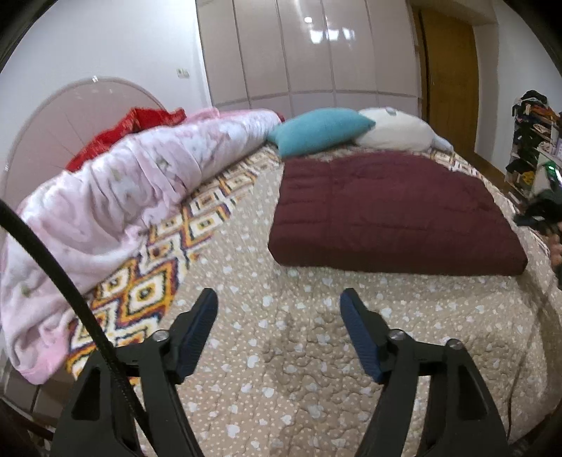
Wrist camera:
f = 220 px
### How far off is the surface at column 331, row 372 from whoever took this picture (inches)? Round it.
around 8 in

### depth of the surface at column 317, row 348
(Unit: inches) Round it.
around 9 in

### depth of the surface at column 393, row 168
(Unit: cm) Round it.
around 40 cm

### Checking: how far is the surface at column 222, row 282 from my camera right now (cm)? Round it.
around 34 cm

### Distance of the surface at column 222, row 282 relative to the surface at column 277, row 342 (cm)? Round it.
around 14 cm

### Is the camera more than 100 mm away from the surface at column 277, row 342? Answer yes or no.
yes

